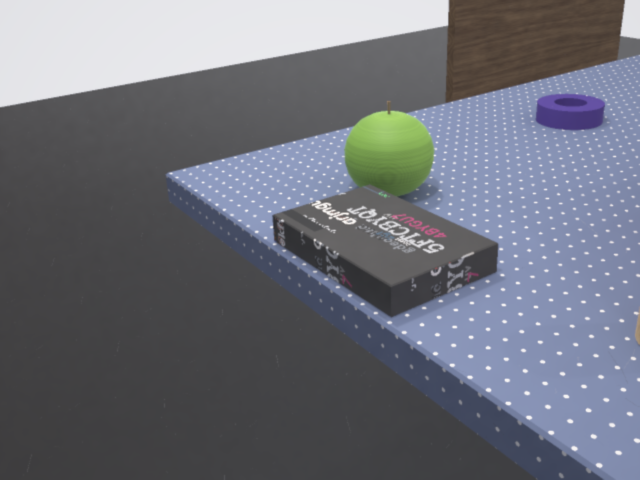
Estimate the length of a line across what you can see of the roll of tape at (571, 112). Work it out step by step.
Actual span: about 6.3 cm
Edge pixels: (536, 112), (603, 112)
Span in pixels = 603 - 536 = 67 px
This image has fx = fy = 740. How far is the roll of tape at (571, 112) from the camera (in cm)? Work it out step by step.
Depth = focal length * actual span / span in pixels = 740 * 6.3 / 67 = 69.6 cm
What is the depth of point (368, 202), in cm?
53.2
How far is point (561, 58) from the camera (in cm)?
279.1
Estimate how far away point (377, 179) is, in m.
0.564
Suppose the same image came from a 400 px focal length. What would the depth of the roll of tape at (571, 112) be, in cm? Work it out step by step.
Depth = focal length * actual span / span in pixels = 400 * 6.3 / 67 = 37.6 cm
